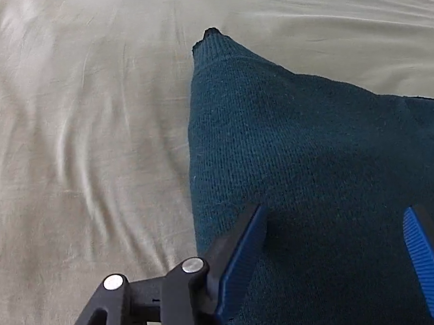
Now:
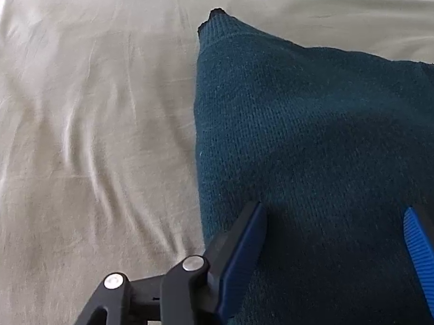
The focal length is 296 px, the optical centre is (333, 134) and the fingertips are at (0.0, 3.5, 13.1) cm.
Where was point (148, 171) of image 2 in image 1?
[142, 191]
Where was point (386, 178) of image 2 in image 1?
[371, 209]
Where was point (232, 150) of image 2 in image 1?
[225, 175]
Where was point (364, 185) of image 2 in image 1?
[352, 215]
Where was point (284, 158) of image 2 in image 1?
[276, 184]
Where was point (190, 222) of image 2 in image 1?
[183, 244]
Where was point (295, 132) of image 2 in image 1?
[287, 161]
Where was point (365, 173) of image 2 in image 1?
[352, 204]
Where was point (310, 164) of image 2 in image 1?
[301, 192]
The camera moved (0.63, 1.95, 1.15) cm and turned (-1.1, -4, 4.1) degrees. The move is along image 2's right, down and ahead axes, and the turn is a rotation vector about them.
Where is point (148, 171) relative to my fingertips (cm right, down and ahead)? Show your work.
Same point in image 1: (142, 191)
Lens distortion: too large to triangulate
Depth by eye ≈ 15.7 cm
Right of the camera ≈ -11.6 cm
Down from the camera ≈ 2.3 cm
From the fingertips = (right, down, depth) − fingertips = (-11.6, 2.3, 15.7) − (0.0, 3.5, 13.1) = (-11.6, -1.2, 2.6) cm
Would closing now pinch that exact spot? no
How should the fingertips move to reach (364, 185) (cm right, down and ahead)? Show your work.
Same point in image 1: (352, 215)
Lens distortion: too large to triangulate
Depth by eye ≈ 13.7 cm
Right of the camera = (x − centre x) × depth / focal length = (364 − 333) × 13.7 / 296 = 1.4 cm
Down from the camera = (y − centre y) × depth / focal length = (185 − 134) × 13.7 / 296 = 2.4 cm
From the fingertips = (right, down, depth) − fingertips = (1.4, 2.4, 13.7) − (0.0, 3.5, 13.1) = (1.4, -1.1, 0.6) cm
Would closing now pinch that exact spot? maybe
